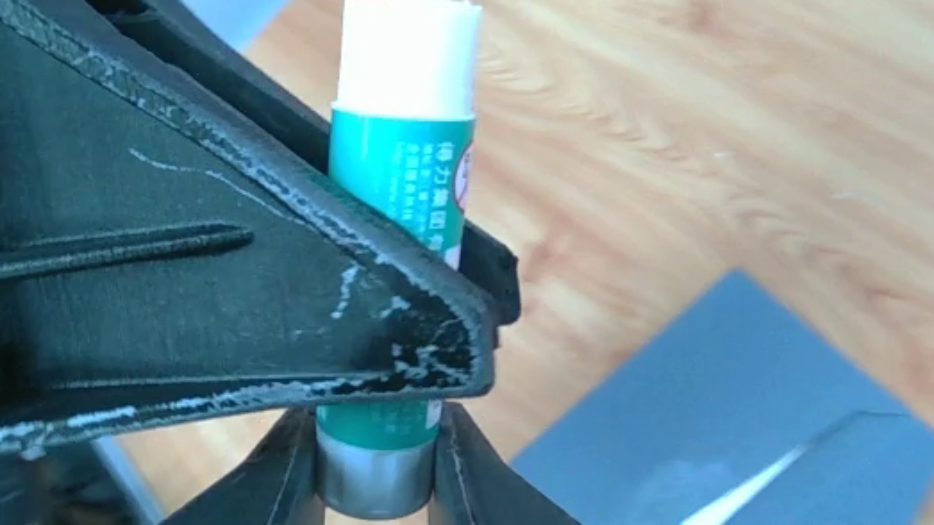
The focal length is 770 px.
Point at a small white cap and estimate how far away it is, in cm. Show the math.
Pixel: (406, 33)
Opposite edges: (342, 49), (474, 60)
Apparent span = sqrt((474 - 342)**2 + (60 - 49)**2) = 132 px
Actual span ~ 1.7 cm
Distance from the camera = focal length * actual span / apparent span = 770 * 1.7 / 132 = 9.9 cm
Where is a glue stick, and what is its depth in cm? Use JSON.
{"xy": [400, 125], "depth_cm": 9.7}
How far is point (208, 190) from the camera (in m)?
0.099
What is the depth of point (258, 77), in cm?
11.9
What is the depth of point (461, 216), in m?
0.105
